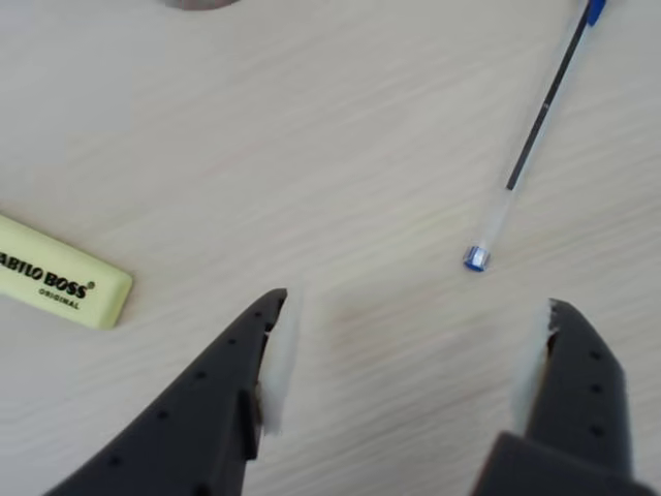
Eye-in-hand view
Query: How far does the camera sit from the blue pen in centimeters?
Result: Approximately 16.1 cm
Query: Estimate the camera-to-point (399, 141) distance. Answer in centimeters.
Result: Approximately 16.3 cm
